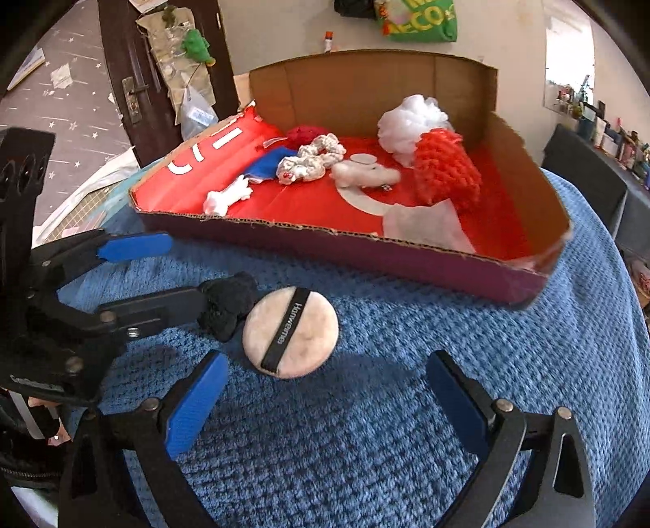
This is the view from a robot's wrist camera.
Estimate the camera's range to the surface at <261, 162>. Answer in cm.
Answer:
approx. 25.8 centimetres
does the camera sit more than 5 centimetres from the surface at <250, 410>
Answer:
yes
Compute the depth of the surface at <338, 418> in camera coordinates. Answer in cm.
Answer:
approx. 10.4 centimetres
